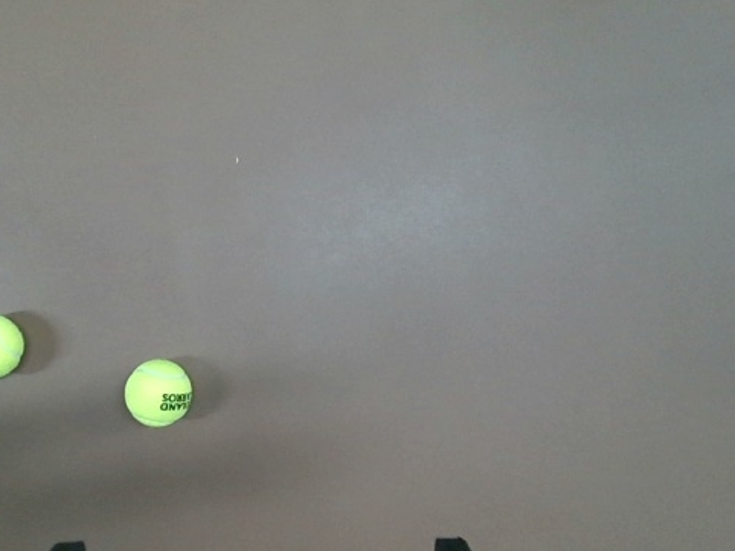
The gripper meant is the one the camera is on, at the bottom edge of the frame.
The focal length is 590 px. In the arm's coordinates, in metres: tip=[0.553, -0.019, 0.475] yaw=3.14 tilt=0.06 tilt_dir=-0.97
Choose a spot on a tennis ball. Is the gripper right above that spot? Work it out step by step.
Tennis ball: pixel (160, 386)
Spot straight below the gripper: (302, 360)
Offset right in the image: about -0.140 m
Offset up in the image: about -0.018 m
Image right, in the arm's axes = (cos(yaw), sin(yaw)) = (cos(3.14), sin(3.14)) = (-1.000, 0.002)
Image up, in the arm's axes = (-sin(yaw), cos(yaw)) = (-0.002, -1.000)
Move = offset right * image right + offset up * image up = -0.140 * (-1.000, 0.002) + (-0.018) * (-0.002, -1.000) = (0.140, 0.018) m
Goal = tip + move = (0.553, -0.019) + (0.140, 0.018) = (0.693, -0.001) m
Length of the move = sqrt(0.140^2 + 0.018^2) = 0.141 m
Lined up (within 0.02 m)? 0.141 >= 0.02, so no
